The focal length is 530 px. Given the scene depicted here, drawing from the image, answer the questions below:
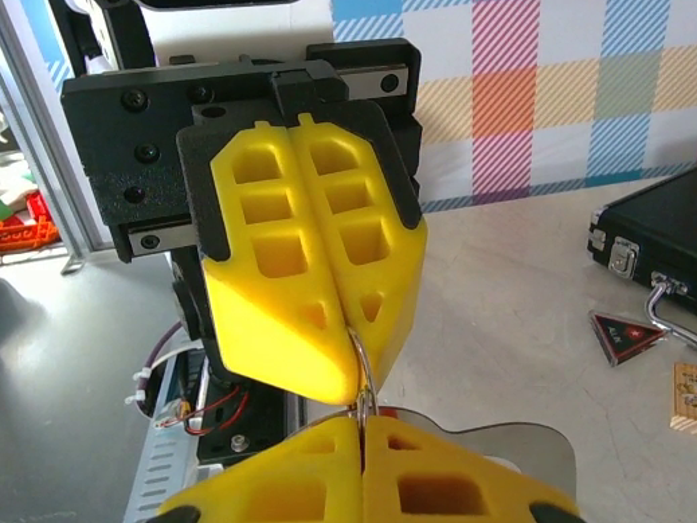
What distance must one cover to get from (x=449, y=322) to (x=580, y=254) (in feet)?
0.623

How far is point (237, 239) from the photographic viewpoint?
0.360 feet

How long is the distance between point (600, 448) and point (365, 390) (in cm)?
35.2

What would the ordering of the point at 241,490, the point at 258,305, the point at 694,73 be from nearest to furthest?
the point at 241,490
the point at 258,305
the point at 694,73

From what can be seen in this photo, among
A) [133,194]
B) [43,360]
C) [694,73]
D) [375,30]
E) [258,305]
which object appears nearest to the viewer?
[258,305]

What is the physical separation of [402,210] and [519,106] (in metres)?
0.667

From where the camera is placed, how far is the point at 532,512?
0.061 metres

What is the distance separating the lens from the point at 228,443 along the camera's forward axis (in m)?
0.418

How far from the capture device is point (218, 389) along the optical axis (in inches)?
18.35

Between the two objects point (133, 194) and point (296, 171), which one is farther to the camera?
point (133, 194)

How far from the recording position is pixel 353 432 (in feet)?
0.278

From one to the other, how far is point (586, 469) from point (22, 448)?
1.481 feet

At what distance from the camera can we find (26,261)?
0.741m

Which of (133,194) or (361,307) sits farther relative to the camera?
(133,194)

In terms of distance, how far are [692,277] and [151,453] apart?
0.490 meters

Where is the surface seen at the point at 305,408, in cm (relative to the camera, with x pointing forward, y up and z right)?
(45.4, -12.5, -3.7)

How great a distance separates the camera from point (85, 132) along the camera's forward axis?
0.436 ft

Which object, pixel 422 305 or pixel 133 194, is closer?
pixel 133 194

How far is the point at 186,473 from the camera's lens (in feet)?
1.343

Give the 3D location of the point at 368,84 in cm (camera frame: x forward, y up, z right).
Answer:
(16.8, 5.7, 0.6)

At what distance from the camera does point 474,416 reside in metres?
0.423

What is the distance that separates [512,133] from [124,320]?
55.9cm

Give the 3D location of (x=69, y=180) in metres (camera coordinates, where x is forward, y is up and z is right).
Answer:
(0.696, 0.107, -0.370)
